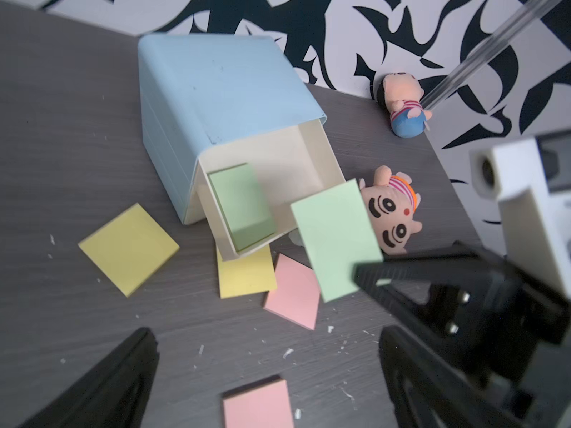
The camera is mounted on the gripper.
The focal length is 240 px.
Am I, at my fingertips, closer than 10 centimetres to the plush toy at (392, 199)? no
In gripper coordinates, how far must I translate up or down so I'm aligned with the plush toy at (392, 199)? 7.9 centimetres down
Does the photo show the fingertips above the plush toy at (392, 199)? no
